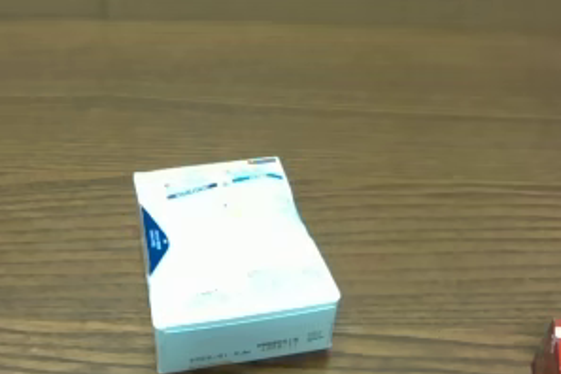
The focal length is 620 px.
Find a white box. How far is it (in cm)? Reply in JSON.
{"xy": [242, 289], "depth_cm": 26.1}
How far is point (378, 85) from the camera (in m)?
0.490
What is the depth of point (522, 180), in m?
0.393
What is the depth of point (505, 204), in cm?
37.3
